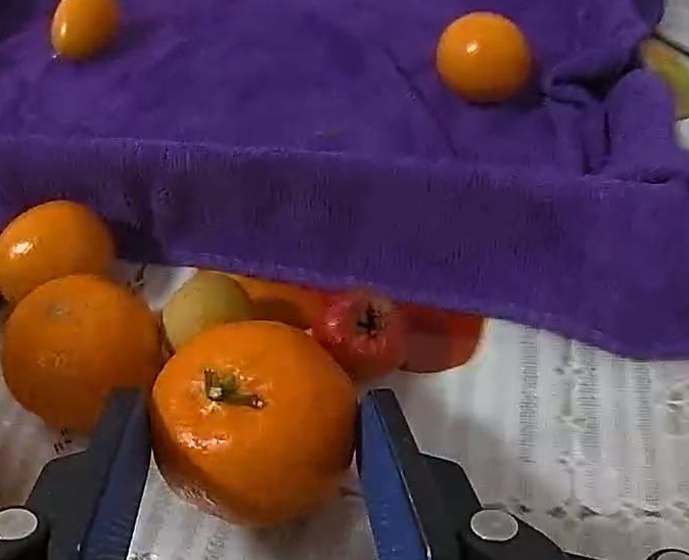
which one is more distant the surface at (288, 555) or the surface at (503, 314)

surface at (503, 314)

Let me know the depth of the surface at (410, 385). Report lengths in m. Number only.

0.154

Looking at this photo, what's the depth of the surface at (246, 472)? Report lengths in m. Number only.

0.099

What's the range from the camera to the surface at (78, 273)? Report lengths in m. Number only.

0.157

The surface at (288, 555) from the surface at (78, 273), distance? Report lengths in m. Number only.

0.091

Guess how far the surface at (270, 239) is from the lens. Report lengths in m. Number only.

0.168

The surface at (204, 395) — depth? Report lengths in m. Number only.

0.105

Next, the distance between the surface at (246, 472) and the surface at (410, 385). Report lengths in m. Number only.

0.064

